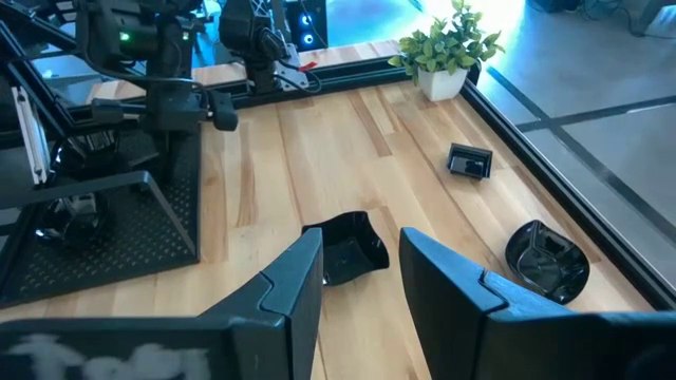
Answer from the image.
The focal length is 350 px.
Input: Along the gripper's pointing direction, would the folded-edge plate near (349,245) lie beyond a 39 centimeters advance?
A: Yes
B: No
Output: B: No
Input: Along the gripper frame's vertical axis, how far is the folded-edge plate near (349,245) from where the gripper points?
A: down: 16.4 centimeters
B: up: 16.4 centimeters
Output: A: down: 16.4 centimeters
